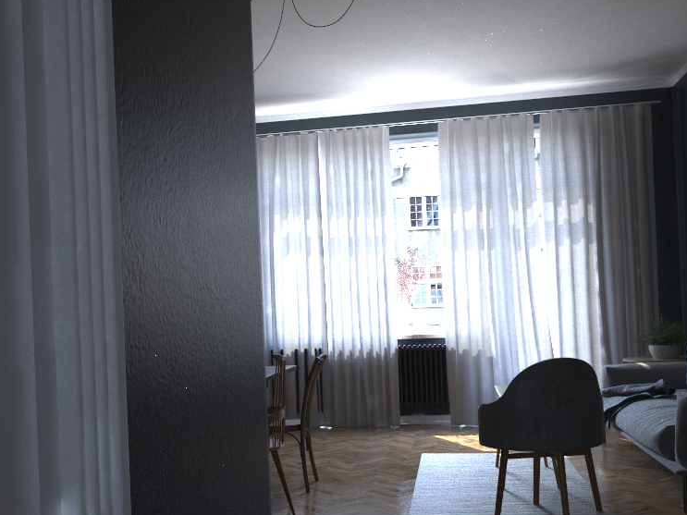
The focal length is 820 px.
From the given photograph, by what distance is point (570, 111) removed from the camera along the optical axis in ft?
24.5

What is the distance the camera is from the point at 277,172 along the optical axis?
25.7ft

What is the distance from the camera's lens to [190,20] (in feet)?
5.64

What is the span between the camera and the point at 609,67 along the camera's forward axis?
6999mm

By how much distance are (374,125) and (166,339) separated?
6399mm

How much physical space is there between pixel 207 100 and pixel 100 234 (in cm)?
79

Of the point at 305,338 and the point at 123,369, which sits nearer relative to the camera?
the point at 123,369

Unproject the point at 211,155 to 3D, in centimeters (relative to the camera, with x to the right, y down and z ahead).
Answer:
(-29, -22, 182)

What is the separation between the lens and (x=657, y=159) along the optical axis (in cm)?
753

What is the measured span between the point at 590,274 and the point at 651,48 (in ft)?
6.30

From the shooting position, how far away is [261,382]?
2.16 m

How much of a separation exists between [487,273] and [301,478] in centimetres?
301

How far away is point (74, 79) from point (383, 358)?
21.6 ft

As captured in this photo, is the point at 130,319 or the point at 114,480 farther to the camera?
the point at 130,319

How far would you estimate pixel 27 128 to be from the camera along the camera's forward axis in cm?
102

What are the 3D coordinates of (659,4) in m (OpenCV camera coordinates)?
(2.06, -1.65, 5.60)

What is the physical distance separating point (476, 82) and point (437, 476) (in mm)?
3589

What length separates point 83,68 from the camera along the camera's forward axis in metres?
1.09

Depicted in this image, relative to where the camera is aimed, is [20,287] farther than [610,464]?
No

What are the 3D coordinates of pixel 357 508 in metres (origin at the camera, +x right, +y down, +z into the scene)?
(0.08, 1.37, 4.40)

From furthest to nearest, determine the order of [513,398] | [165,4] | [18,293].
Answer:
[513,398] → [165,4] → [18,293]

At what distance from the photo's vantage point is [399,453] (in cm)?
609

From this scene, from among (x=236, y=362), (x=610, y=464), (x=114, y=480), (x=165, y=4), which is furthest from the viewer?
(x=610, y=464)
